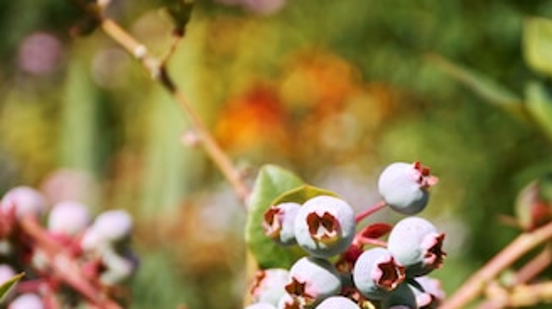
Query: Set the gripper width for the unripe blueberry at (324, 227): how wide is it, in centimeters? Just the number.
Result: 1.2
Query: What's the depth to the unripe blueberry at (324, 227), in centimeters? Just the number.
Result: 37.4
